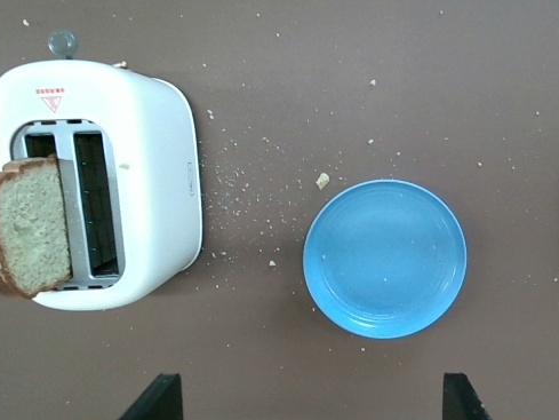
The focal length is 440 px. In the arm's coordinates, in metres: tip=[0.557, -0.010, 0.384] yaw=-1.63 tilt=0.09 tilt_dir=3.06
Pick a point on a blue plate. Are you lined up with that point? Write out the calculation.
Blue plate: pixel (385, 244)
Going straight down, the gripper lands at: (334, 211)
Error right in the image ≈ 0.062 m
Error up in the image ≈ -0.044 m
Image right, in the arm's axes = (cos(yaw), sin(yaw)) = (cos(-1.63), sin(-1.63)) = (-0.059, -0.998)
Image up, in the arm's axes = (-sin(yaw), cos(yaw)) = (0.998, -0.059)
Move = error right × image right + error up × image up = 0.062 × (-0.059, -0.998) + (-0.044) × (0.998, -0.059) = (-0.048, -0.059) m
New position = tip + move = (0.557, -0.010) + (-0.048, -0.059) = (0.509, -0.069) m
Distance to move = √((-0.048)² + (-0.059)²) = 0.076 m
Lined up (within 0.02 m)? 0.076 ≥ 0.02, so no
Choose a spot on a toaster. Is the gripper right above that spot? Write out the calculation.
Toaster: pixel (118, 129)
Going straight down, the gripper lands at: (334, 211)
Error right in the image ≈ -0.177 m
Error up in the image ≈ 0.100 m
Image right, in the arm's axes = (cos(yaw), sin(yaw)) = (cos(-1.63), sin(-1.63)) = (-0.059, -0.998)
Image up, in the arm's axes = (-sin(yaw), cos(yaw)) = (0.998, -0.059)
Move = error right × image right + error up × image up = -0.177 × (-0.059, -0.998) + 0.100 × (0.998, -0.059) = (0.110, 0.171) m
New position = tip + move = (0.557, -0.010) + (0.110, 0.171) = (0.667, 0.161) m
Distance to move = √(0.110² + 0.171²) = 0.203 m
Lined up (within 0.02 m)? 0.203 ≥ 0.02, so no
